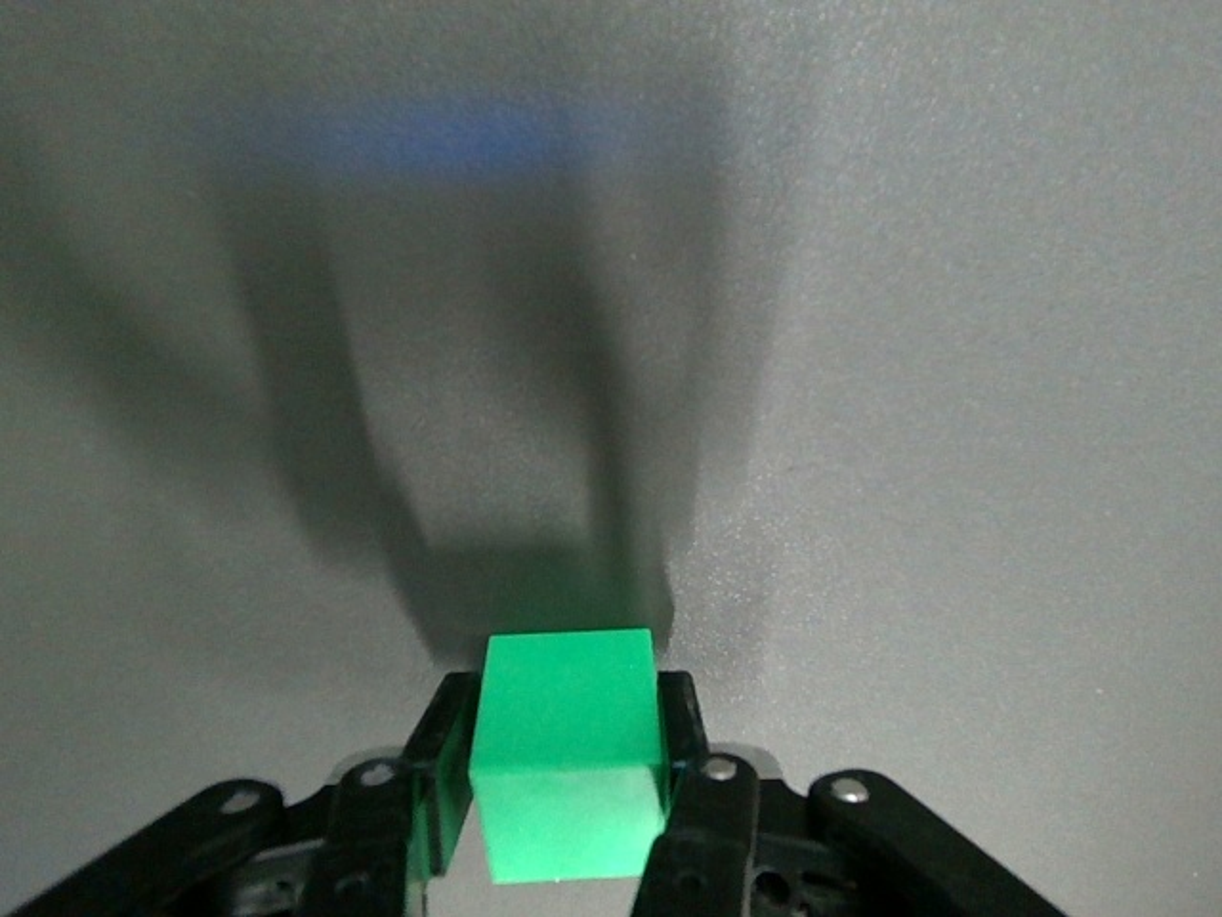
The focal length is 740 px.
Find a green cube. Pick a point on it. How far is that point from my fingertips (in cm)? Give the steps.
Where the fingertips would meet: pixel (570, 746), depth: about 16.4 cm
Green cube: pixel (566, 755), depth: about 13.0 cm
Ahead = object depth - fingertip depth = 13.0 - 16.4 = -3.4 cm
Right of the fingertips: about 0.1 cm
Down from the fingertips: about -1.1 cm
Total distance = sqrt(ahead^2 + right^2 + down^2) = sqrt((-3.4)^2 + 0.1^2 + (-1.1)^2) = 3.6 cm
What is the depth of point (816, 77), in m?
0.10
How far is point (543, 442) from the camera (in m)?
0.13
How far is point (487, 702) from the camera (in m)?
0.14
